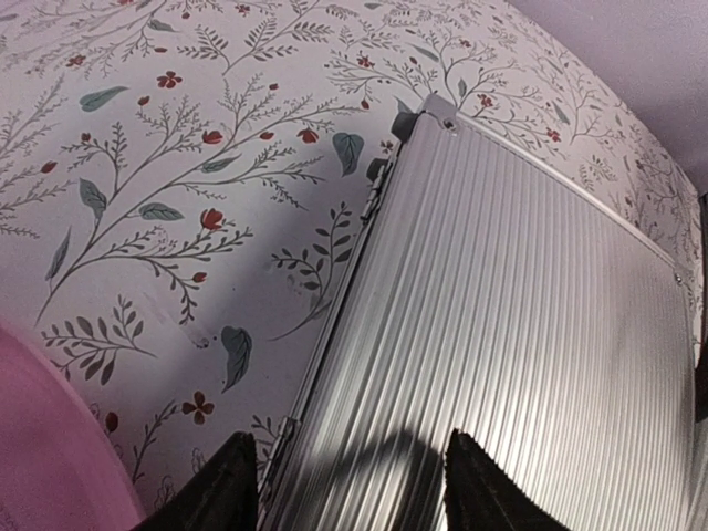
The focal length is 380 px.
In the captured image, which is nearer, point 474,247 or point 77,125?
point 474,247

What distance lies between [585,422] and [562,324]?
0.127 feet

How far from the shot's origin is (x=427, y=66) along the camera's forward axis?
0.279m

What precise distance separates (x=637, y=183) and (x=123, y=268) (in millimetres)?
458

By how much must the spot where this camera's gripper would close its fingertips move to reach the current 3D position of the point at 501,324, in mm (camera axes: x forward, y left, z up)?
(25, -50, 30)

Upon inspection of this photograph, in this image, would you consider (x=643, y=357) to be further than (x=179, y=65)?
No

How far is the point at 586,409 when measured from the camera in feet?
0.375

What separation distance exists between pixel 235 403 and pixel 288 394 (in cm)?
2.3

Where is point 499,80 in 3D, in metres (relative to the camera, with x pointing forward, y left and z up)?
(0.307, -0.139, 0.169)

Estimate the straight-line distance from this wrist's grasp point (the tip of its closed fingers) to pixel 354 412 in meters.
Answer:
0.012

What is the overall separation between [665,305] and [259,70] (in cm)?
28.7

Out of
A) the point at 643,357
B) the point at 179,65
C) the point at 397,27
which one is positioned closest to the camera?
the point at 643,357

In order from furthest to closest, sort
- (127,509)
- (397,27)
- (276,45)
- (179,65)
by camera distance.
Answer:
(397,27), (276,45), (179,65), (127,509)

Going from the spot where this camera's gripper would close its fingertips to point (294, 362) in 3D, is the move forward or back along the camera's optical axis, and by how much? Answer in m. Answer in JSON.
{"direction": "forward", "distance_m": 0.064}

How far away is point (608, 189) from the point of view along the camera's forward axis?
0.292 m

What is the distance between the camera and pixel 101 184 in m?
0.163

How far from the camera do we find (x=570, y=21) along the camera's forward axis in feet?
1.405

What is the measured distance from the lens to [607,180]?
0.298 m

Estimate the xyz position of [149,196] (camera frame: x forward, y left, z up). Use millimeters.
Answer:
(168, 100, 32)

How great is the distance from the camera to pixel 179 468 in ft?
0.411

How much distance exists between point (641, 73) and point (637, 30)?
0.219ft

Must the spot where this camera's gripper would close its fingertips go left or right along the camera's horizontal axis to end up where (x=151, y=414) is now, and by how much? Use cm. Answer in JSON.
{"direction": "left", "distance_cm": 8.2}

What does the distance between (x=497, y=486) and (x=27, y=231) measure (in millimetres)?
216

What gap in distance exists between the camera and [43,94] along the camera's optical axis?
0.564 feet

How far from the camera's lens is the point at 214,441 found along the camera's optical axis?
0.134m

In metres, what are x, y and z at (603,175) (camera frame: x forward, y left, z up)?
(0.299, -0.242, 0.082)
